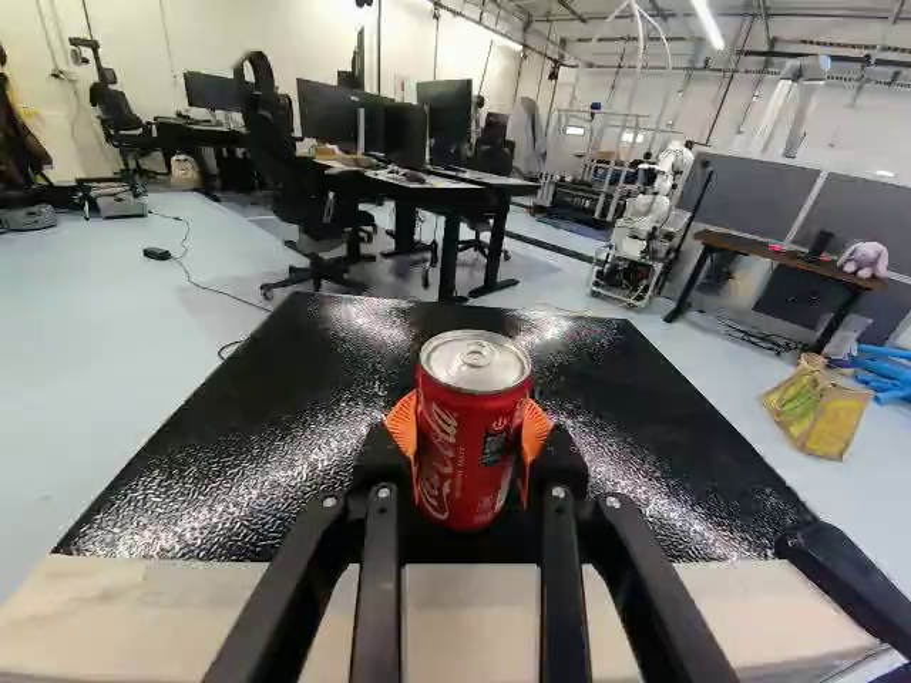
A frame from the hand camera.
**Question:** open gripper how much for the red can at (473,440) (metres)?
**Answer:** 0.048

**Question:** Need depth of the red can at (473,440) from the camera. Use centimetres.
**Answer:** 15.6

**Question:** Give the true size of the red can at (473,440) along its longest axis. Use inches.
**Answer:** 4.3

